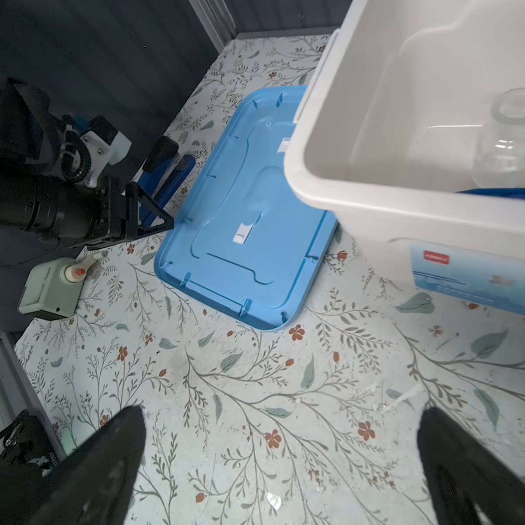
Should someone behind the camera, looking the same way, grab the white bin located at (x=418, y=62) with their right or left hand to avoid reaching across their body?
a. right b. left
a.
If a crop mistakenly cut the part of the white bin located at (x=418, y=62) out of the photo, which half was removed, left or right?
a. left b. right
b.
